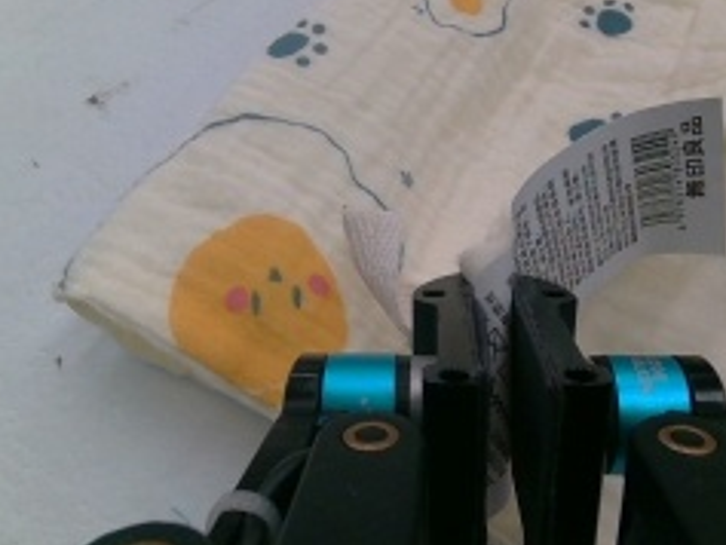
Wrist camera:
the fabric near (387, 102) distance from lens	17.2 cm
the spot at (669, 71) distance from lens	18.2 cm
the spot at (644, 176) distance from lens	12.5 cm
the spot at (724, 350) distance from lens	13.5 cm
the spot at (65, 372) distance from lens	15.3 cm
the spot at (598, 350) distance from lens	12.7 cm
